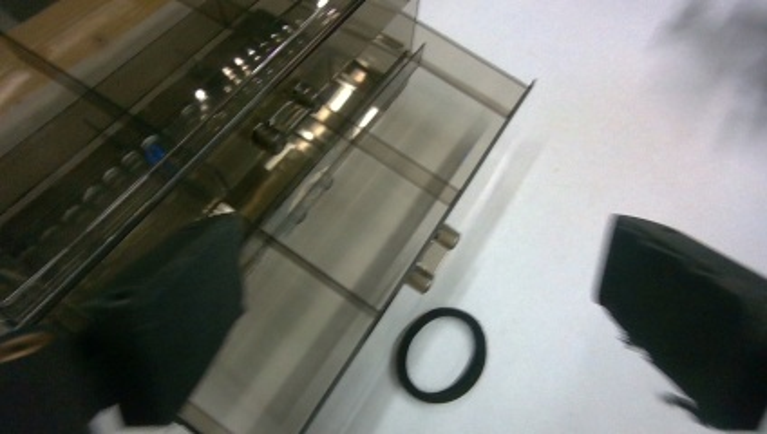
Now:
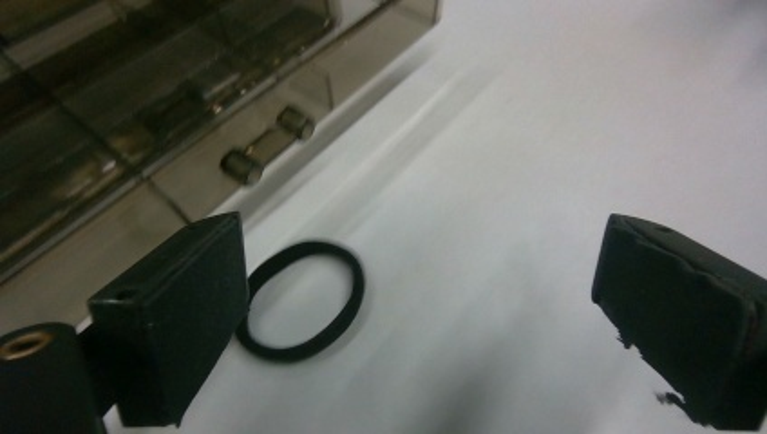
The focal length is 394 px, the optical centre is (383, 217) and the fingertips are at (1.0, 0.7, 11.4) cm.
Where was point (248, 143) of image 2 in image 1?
[414, 259]
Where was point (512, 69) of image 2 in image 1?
[555, 139]
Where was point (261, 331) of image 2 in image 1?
[417, 378]
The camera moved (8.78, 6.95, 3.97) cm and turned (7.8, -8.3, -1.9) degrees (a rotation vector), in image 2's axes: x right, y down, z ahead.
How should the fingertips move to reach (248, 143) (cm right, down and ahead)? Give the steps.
Match in image 1: (414, 259)
Lens distortion: small
Without the rotation = (414, 259) rotated by (-7.8, 8.3, 1.9) degrees = (472, 318)
Disparity in x = 472 - 248 = 224 px
Pixels from centre = 472 - 383 = 89 px
Depth = (focal length * move right - pixels from centre * move ahead) / disparity = (394 * 8.78 - 89 * 3.97) / 224 = (3459.32 - 353.33) / 224 = 3105.99 / 224 = 13.9 cm
Right of the camera = (x - centre x) * depth / focal length = (248 - 383) * 13.9 / 394 = -4.8 cm
Down from the camera = (y - centre y) * depth / focal length = (143 - 217) * 13.9 / 394 = -2.6 cm
From the fingertips = (right, down, depth) - fingertips = (-4.8, -2.6, 13.9) - (1.0, 0.7, 11.4) = (-5.8, -3.3, 2.5) cm
Between the fingers? no
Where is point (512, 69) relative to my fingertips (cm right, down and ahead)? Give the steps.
Match in image 1: (555, 139)
Lens distortion: small
Without the rotation = (555, 139) rotated by (-7.8, 8.3, 1.9) degrees = (626, 197)
Disparity in y = 197 - 69 = 128 px
Pixels from centre = 197 - 217 = -20 px
Depth = (focal length * move down - pixels from centre * move ahead) / disparity = (394 * 6.95 - (-20) * 3.97) / 128 = (2738.3 - (-79.4)) / 128 = 2817.7 / 128 = 22.0 cm
Right of the camera = (x - centre x) * depth / focal length = (512 - 383) * 22.0 / 394 = 7.2 cm
Down from the camera = (y - centre y) * depth / focal length = (69 - 217) * 22.0 / 394 = -8.3 cm
From the fingertips = (right, down, depth) - fingertips = (7.2, -8.3, 22.0) - (1.0, 0.7, 11.4) = (6.2, -9.0, 10.6) cm
Between the fingers? no
